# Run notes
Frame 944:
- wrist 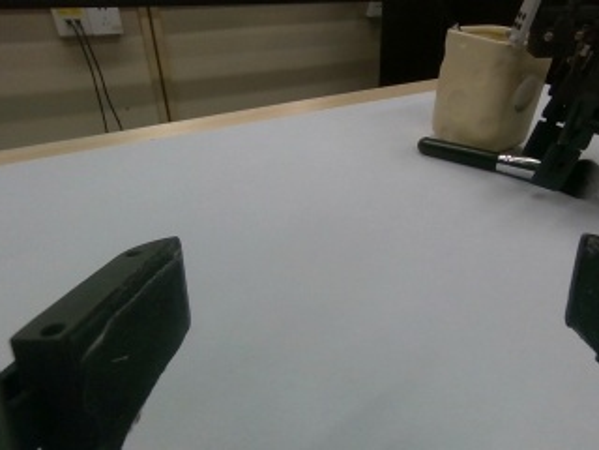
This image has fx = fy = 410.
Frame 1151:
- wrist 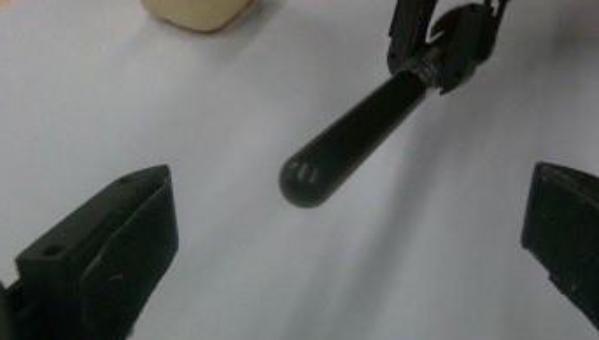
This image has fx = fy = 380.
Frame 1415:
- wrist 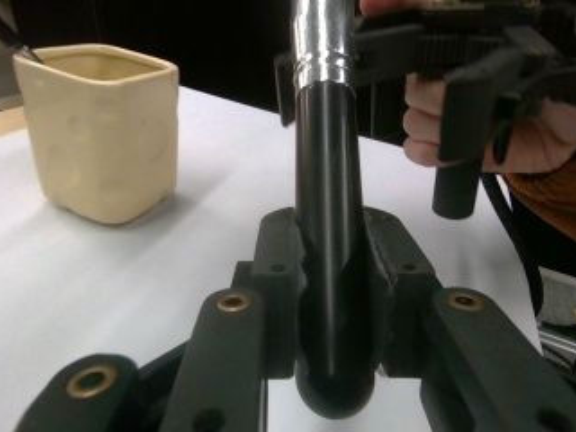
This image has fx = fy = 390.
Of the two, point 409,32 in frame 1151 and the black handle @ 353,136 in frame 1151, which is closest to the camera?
the black handle @ 353,136 in frame 1151

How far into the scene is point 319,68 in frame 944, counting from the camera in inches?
around 67.9 inches

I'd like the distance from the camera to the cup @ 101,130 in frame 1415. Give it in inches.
around 9.6 inches

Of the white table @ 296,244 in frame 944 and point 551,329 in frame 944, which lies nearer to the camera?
point 551,329 in frame 944

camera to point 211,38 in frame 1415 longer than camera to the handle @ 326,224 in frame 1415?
yep

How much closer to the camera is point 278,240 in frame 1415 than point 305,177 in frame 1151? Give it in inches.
0.8 inches

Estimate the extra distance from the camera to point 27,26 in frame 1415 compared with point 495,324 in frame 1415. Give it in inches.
around 40.7 inches

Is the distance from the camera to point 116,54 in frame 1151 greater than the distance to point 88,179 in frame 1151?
yep

